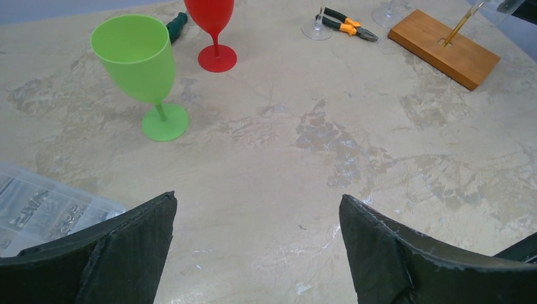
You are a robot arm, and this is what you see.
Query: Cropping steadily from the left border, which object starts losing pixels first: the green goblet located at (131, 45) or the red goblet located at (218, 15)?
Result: the green goblet
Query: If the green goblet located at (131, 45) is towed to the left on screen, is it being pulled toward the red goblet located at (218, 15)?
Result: no
